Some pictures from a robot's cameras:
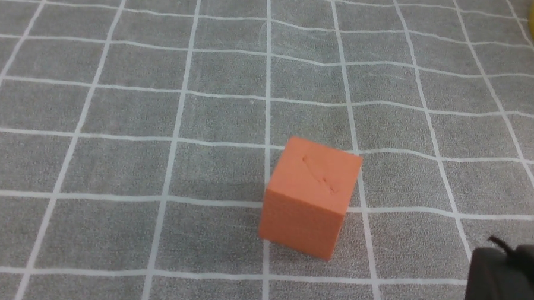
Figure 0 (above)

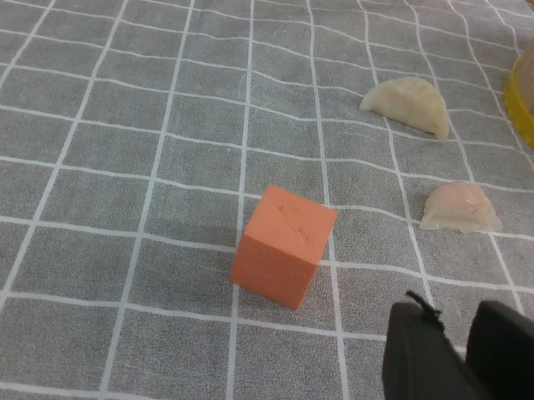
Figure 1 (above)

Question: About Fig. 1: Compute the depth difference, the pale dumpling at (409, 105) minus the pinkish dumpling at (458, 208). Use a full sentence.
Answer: Compared with the pinkish dumpling at (458, 208), the pale dumpling at (409, 105) is farther from the lens by 49mm.

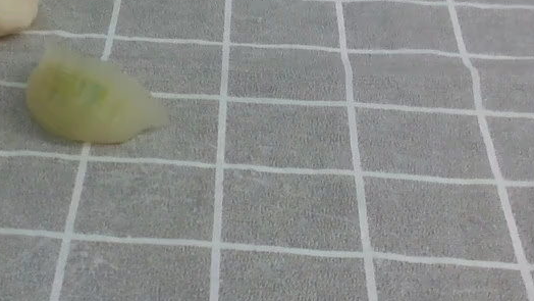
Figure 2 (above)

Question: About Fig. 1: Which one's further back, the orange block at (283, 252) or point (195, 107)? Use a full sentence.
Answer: Checking the orange block at (283, 252) against point (195, 107), the farther from the camera turns out to be point (195, 107).

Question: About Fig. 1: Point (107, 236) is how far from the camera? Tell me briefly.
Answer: Point (107, 236) sits 247mm from the camera.

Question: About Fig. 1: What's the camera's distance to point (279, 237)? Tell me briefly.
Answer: The range from the camera to point (279, 237) is 225mm.

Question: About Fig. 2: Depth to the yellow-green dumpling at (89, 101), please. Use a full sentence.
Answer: The estimated depth of the yellow-green dumpling at (89, 101) from the camera is 328mm.

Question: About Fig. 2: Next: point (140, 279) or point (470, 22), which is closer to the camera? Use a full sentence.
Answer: Between point (140, 279) and point (470, 22), the one more in the foreground is point (140, 279).

